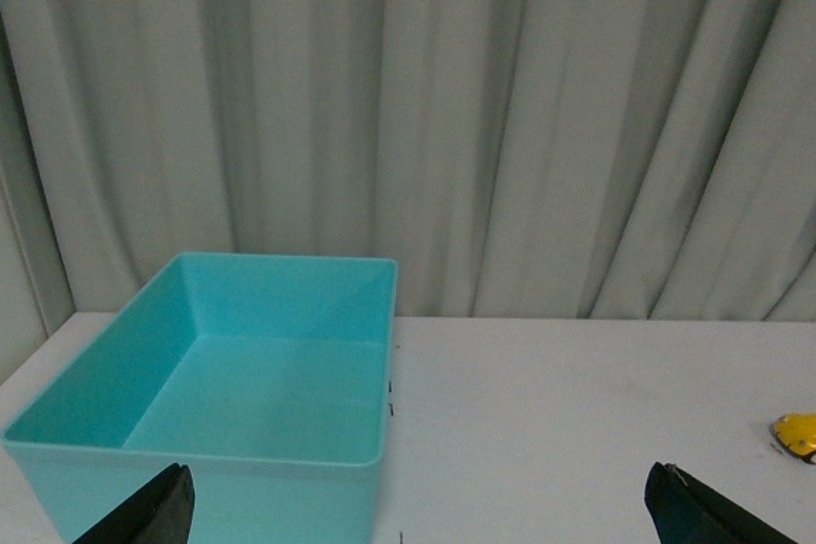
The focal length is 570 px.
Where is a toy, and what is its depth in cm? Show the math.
Pixel: (801, 436)
Endpoints: (793, 414), (793, 455)
Apparent size = 455 − 414 = 41 px
Actual size ≈ 3.7 cm
Depth = focal length × actual size ÷ apparent size = 570 × 3.7 ÷ 41 = 51.4 cm
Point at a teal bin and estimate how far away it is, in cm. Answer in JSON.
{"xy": [335, 513], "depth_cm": 35.6}
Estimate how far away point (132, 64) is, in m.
0.55
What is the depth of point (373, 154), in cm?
58.6
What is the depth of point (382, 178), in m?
0.59
